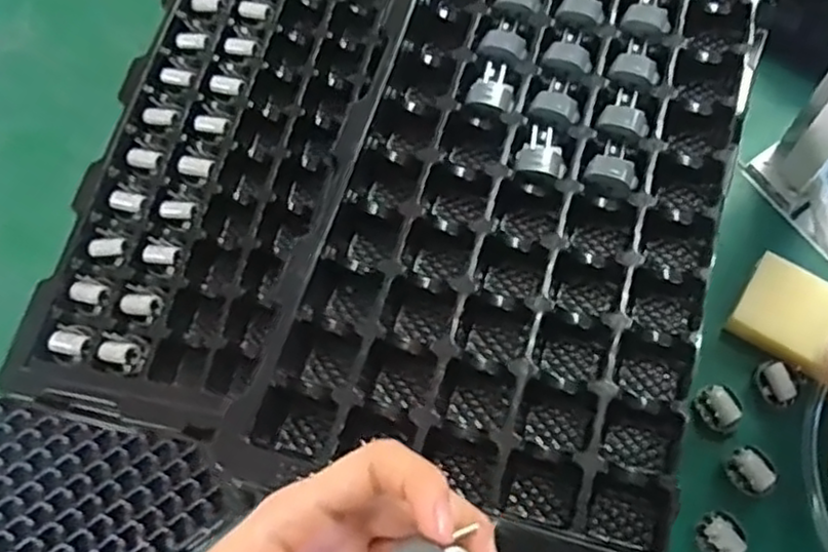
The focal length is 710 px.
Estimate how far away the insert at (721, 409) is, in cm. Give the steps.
Opposite edges: (700, 390), (736, 427)
Physical size: about 3.0 cm
Size in pixels = sqrt((736 - 700)^2 + (427 - 390)^2) = 52 px
Depth = focal length * physical size / size in pixels = 710 * 3.0 / 52 = 41.0 cm
